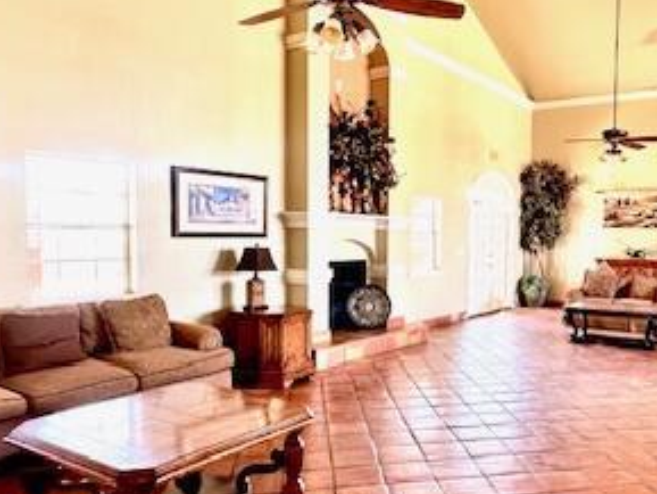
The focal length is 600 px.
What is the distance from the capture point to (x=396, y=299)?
23.7 feet

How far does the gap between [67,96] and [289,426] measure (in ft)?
10.2

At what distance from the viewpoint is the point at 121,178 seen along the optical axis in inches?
204

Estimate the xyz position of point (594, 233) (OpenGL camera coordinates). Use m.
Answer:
(4.60, 0.24, -9.70)

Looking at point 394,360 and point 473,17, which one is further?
point 473,17

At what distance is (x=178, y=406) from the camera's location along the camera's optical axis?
128 inches

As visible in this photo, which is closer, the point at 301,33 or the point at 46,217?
the point at 46,217

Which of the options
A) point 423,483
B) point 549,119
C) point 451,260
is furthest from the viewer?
point 549,119

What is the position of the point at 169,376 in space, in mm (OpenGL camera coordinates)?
(-1040, -908, -4427)

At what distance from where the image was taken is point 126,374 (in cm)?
421

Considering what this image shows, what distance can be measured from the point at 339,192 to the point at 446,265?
249 centimetres

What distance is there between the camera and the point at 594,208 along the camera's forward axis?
973cm

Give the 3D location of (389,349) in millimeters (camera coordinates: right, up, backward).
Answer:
(735, -1149, -6668)

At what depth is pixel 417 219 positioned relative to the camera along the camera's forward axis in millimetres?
7823

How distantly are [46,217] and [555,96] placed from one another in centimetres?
841

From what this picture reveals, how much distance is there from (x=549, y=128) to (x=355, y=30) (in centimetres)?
800

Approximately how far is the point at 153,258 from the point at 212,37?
1999 millimetres

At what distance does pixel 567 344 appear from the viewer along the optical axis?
6887 millimetres

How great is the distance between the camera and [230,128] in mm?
5839

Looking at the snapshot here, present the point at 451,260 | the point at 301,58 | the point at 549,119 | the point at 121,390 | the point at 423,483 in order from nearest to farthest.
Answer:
1. the point at 423,483
2. the point at 121,390
3. the point at 301,58
4. the point at 451,260
5. the point at 549,119

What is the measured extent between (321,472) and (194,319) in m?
2.58

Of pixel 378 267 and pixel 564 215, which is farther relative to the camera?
pixel 564 215

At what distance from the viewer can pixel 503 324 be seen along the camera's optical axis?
27.6ft
